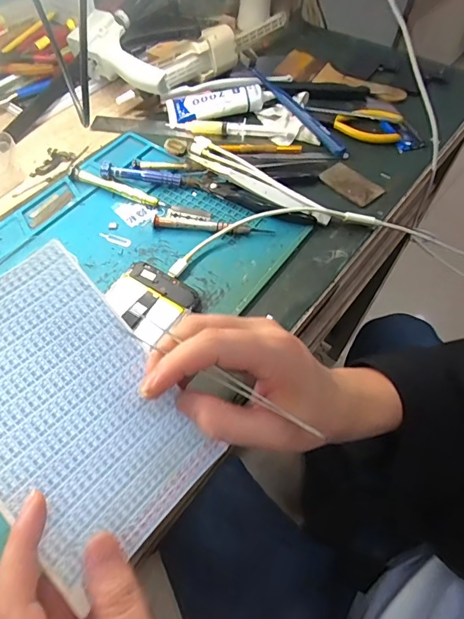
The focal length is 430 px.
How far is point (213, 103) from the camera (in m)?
0.510
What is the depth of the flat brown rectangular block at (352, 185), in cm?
44.7
